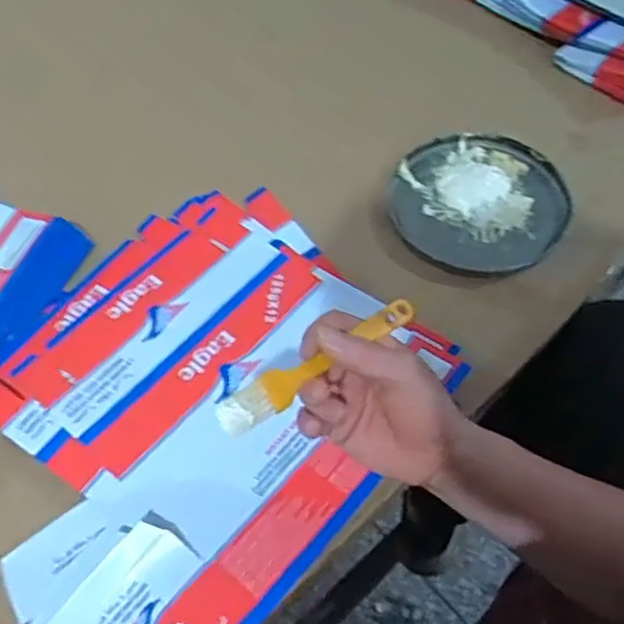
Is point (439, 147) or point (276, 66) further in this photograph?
point (276, 66)

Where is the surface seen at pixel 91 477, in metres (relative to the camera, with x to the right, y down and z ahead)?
(-0.167, 0.125, 0.506)

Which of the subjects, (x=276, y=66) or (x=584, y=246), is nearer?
(x=584, y=246)

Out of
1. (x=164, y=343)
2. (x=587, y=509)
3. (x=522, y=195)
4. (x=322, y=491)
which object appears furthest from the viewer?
(x=522, y=195)

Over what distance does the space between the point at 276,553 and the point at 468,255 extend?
1.042 feet

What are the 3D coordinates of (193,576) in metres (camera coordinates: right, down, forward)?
(-0.079, 0.176, 0.446)

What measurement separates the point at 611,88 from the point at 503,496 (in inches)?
19.74

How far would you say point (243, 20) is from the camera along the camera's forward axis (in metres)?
0.873

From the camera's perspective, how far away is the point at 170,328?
1.871ft

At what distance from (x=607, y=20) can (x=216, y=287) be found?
51.7cm

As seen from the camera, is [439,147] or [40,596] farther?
[439,147]

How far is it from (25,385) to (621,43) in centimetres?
67.6

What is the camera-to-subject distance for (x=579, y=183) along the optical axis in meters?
0.671

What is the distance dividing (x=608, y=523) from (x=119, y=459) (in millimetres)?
346

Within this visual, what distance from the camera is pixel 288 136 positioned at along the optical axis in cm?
101.4

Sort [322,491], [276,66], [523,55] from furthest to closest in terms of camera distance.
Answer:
[276,66]
[523,55]
[322,491]

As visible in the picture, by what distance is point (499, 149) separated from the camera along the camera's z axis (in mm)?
679

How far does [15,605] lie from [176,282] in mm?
279

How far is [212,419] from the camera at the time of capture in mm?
521

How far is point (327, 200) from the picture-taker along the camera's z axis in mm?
1093

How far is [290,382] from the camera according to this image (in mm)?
366

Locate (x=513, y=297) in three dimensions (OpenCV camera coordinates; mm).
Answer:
(181, -13, 602)

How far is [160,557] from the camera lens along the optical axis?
45.3 centimetres
